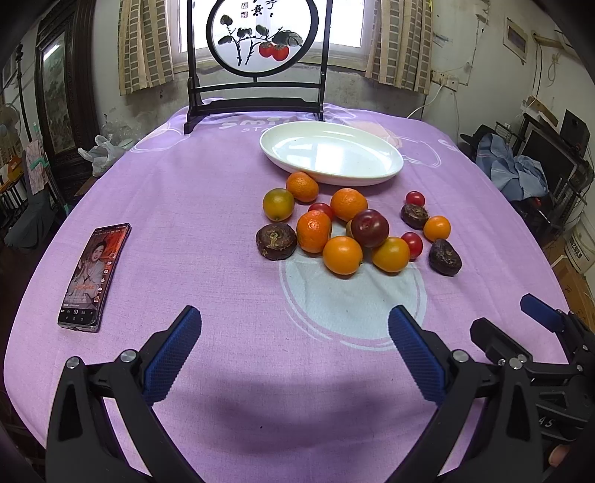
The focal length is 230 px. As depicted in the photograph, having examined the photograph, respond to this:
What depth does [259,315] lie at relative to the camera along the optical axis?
0.628 feet

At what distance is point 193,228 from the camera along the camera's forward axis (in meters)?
0.258

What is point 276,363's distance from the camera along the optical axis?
0.163 meters

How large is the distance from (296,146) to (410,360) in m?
0.408

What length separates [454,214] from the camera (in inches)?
12.12

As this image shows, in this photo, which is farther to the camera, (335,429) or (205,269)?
(205,269)

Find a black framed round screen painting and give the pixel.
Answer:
(257, 37)

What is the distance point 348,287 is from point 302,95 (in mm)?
1137

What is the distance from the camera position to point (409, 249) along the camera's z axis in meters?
0.230

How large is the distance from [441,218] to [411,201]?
59 mm

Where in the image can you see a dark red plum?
(369, 227)

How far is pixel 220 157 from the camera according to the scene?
37.8 cm

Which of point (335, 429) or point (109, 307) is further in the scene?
point (109, 307)

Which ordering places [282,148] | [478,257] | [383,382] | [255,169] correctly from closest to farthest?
[383,382] → [478,257] → [255,169] → [282,148]

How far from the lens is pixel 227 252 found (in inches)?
9.33

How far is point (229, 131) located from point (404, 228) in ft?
1.367

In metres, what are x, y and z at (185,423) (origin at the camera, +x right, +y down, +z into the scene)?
(-0.084, 0.138, 0.120)

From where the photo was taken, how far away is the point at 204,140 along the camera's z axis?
1.409 feet

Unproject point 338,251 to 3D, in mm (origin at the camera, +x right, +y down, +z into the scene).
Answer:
(41, 7, 208)

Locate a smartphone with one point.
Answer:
(93, 273)

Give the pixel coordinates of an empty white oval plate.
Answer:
[391,169]
